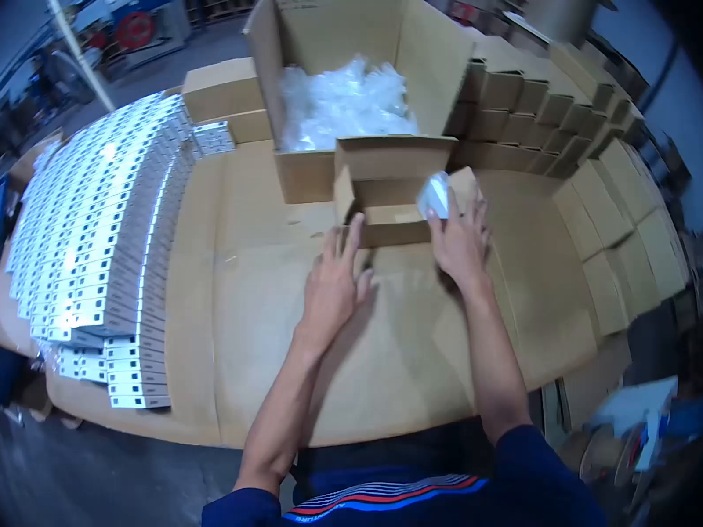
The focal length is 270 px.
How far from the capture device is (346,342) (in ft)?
1.484

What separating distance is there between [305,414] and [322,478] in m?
0.187

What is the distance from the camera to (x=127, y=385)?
0.984ft

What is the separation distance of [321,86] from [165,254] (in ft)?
1.614

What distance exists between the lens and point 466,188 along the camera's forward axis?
1.436 feet

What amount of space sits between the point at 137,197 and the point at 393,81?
0.598 metres

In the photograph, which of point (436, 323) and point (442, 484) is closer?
point (442, 484)

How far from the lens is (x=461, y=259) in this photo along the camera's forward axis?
38.2 centimetres

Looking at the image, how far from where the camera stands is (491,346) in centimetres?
33.9

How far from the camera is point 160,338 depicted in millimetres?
410

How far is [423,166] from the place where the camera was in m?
0.468

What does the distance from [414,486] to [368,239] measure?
0.444 meters

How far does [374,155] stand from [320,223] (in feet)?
0.624

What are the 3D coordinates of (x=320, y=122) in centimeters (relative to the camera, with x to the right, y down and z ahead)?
(-5.4, -26.5, 46.0)

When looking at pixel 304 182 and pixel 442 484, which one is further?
pixel 304 182

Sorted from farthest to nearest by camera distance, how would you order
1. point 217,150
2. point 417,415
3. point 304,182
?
point 217,150
point 304,182
point 417,415

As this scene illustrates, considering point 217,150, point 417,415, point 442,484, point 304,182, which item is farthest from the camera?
point 217,150

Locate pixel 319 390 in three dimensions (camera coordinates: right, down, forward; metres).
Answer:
(-0.049, 0.212, 0.415)

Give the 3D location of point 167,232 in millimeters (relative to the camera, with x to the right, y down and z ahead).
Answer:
(-388, -67, 478)

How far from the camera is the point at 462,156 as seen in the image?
558 millimetres

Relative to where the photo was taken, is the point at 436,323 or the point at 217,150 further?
the point at 217,150

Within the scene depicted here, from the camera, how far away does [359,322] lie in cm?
46.8

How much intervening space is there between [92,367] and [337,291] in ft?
1.562
